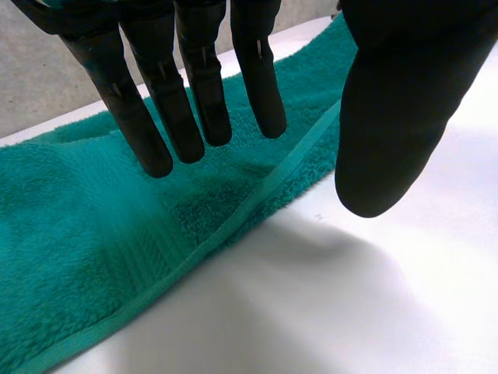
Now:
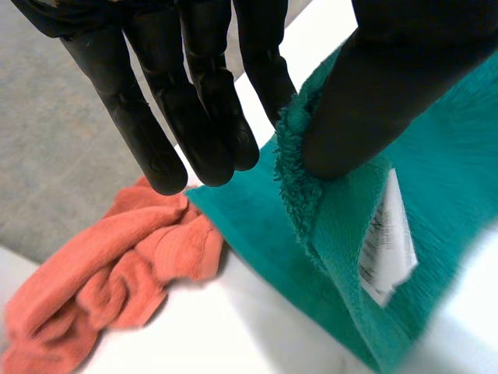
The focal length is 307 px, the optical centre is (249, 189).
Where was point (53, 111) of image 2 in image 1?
out of view
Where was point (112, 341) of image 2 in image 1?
out of view
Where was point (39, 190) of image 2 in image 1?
out of view
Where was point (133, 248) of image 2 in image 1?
out of view
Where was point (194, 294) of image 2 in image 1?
out of view
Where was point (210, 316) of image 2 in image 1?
out of view
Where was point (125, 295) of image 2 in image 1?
out of view
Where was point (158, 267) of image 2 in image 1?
out of view
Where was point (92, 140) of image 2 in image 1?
out of view
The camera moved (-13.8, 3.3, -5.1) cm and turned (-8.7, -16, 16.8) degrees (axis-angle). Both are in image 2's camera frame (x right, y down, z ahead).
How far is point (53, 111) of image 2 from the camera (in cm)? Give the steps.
Match in image 1: out of view, so can't triangulate
Estimated depth ≈ 55.2 cm
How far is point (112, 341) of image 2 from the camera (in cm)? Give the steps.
Match in image 1: out of view, so can't triangulate
Estimated depth ≈ 32.5 cm
